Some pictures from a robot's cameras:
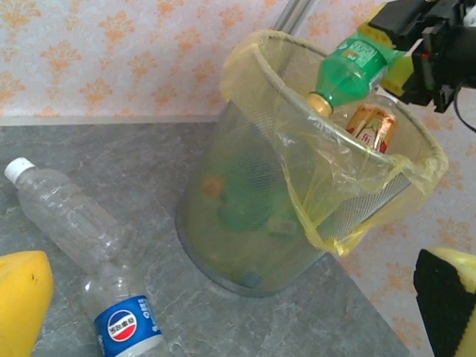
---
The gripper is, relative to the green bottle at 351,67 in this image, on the left.
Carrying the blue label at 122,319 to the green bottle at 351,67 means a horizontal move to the right in the frame.
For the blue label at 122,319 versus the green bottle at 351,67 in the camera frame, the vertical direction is down.
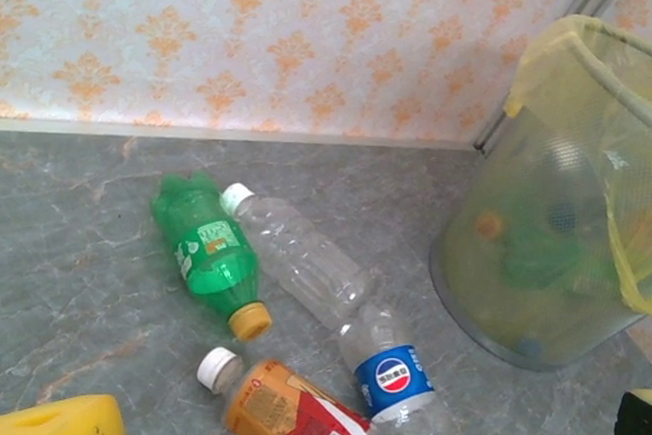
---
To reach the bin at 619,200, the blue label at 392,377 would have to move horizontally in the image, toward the right.
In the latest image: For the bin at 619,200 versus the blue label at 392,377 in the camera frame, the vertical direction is up.
